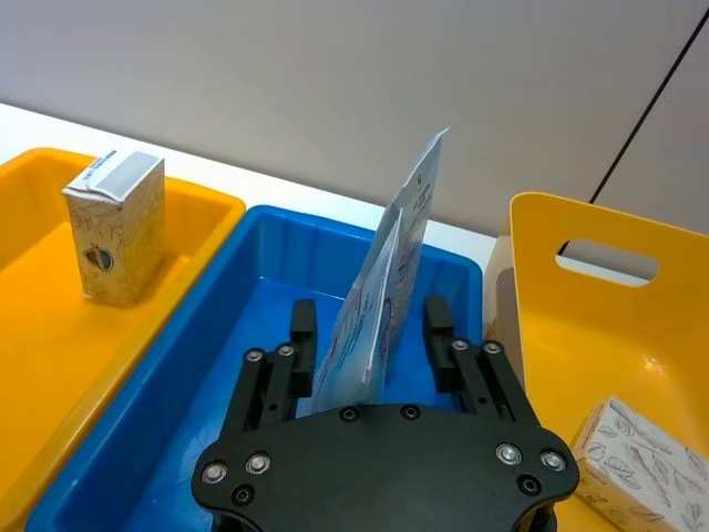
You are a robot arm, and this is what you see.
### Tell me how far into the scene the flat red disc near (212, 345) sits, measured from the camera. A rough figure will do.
I can't spot any flat red disc.

